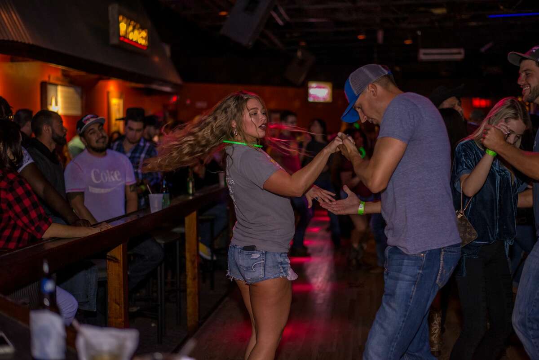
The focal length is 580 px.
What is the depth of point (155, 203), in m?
4.133
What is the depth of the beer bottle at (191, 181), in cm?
521.5
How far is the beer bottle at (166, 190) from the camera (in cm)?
439.8
